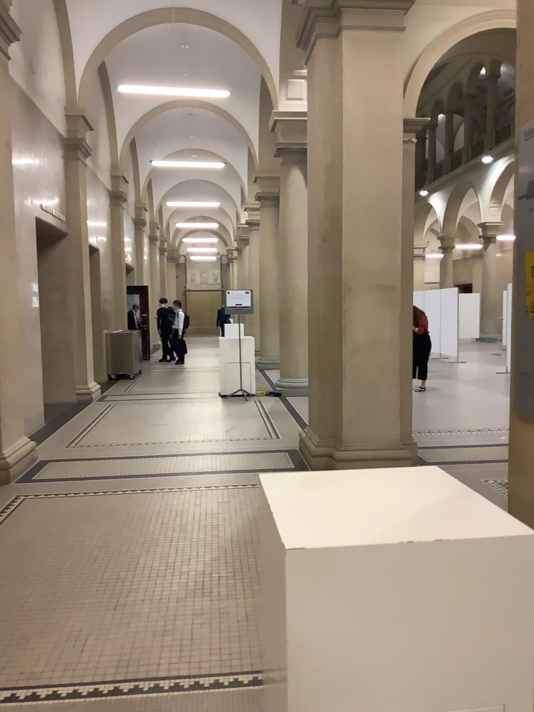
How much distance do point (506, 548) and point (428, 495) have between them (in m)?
0.30

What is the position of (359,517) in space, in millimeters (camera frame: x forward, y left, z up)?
(1485, -234, -425)

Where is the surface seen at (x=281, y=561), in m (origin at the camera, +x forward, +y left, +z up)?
(1.51, -0.04, -0.55)

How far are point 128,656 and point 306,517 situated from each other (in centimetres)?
159

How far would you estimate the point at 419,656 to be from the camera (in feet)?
4.49

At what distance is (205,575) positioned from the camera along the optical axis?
3.32 m

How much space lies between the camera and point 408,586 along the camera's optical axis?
4.43 ft

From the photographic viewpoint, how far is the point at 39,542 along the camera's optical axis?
12.5ft

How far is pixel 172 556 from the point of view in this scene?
11.7 feet

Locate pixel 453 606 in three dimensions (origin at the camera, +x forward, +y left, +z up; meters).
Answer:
(1.37, -0.43, -0.60)

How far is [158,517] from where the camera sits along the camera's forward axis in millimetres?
4215

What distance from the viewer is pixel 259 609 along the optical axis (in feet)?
5.59

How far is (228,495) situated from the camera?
470cm

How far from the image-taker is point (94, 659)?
101 inches
